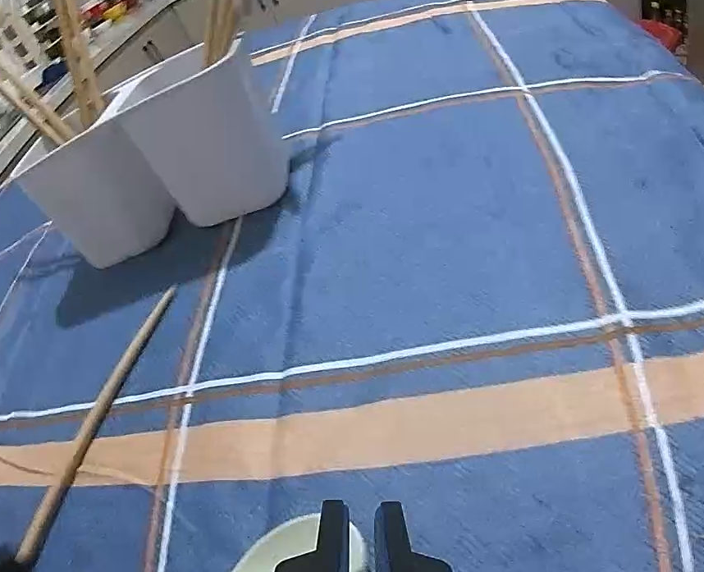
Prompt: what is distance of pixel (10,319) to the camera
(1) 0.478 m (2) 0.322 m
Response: (2) 0.322 m

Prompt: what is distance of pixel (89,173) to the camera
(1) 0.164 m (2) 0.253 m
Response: (2) 0.253 m

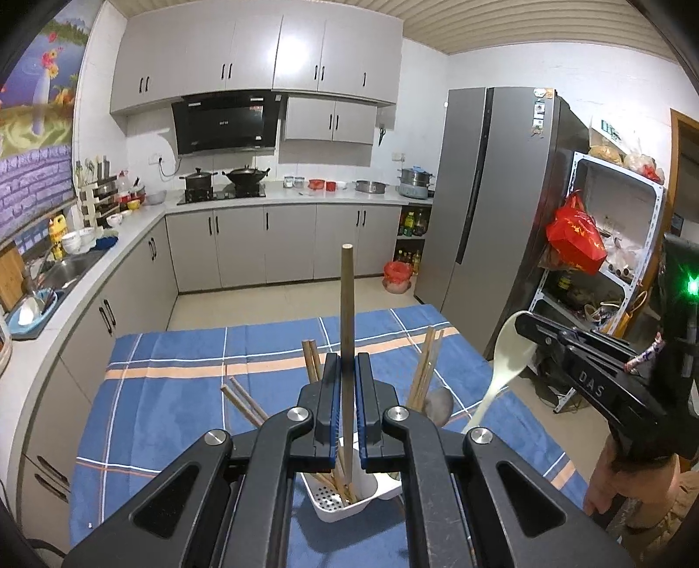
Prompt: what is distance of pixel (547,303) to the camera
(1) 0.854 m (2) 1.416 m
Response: (2) 1.416 m

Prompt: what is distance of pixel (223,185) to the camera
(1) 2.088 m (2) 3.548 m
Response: (1) 2.088 m

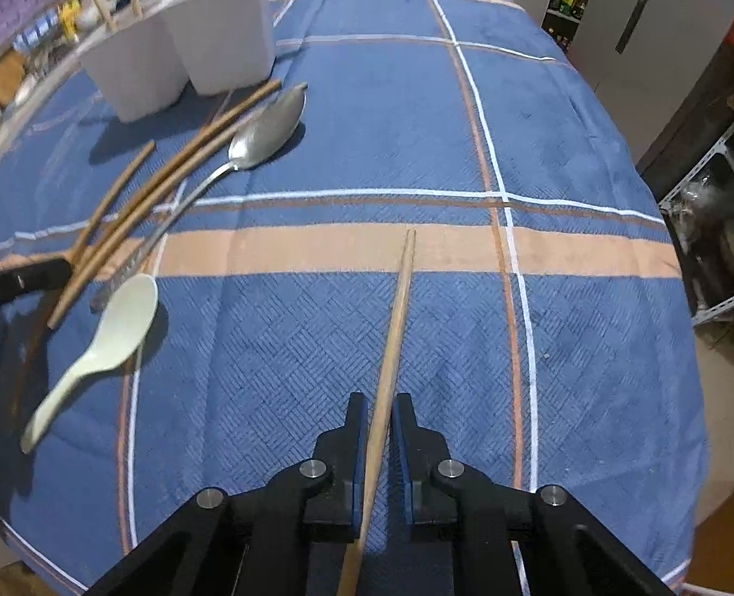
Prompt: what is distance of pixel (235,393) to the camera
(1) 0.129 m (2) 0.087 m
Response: (1) 0.129 m

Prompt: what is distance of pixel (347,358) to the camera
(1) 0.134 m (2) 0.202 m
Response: (1) 0.134 m

